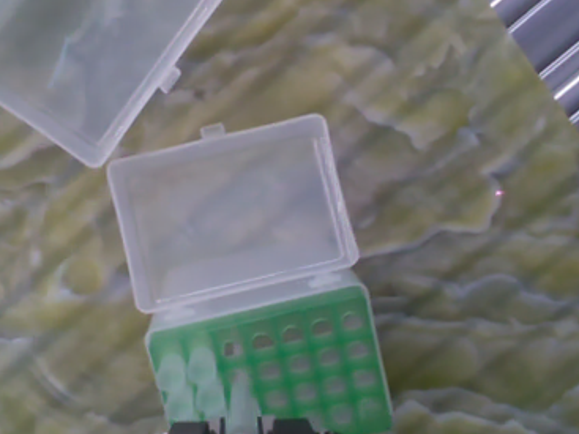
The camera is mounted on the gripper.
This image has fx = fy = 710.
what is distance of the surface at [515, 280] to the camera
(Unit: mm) The camera is 543mm from the surface at [515, 280].
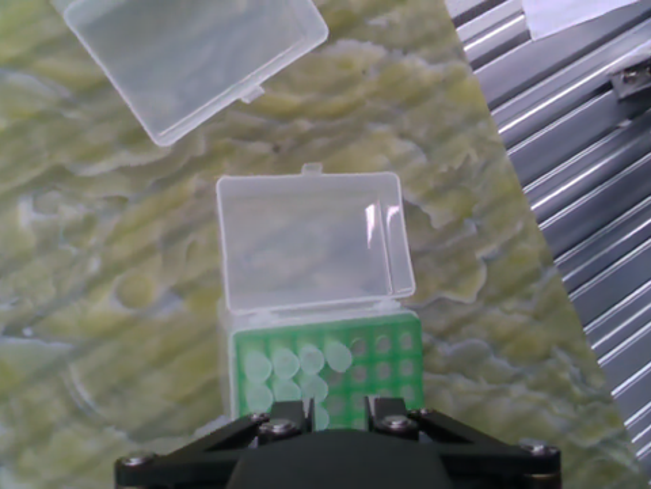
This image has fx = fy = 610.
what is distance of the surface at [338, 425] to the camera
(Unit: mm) The camera is 391mm from the surface at [338, 425].
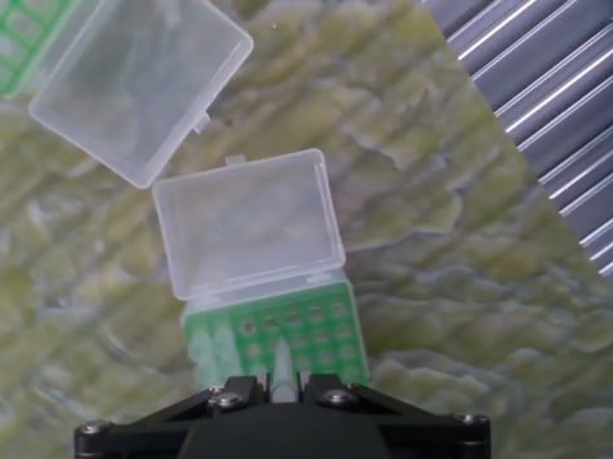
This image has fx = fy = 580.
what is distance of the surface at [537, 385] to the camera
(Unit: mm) The camera is 613mm from the surface at [537, 385].
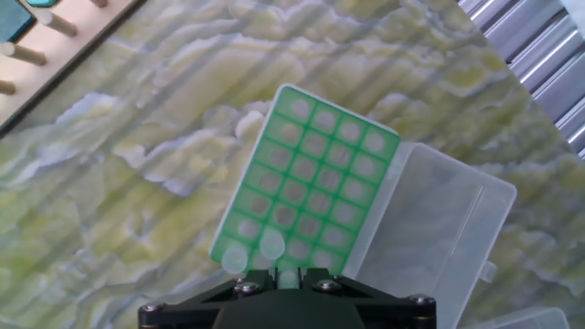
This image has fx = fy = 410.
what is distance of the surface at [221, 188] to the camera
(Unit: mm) The camera is 314mm from the surface at [221, 188].
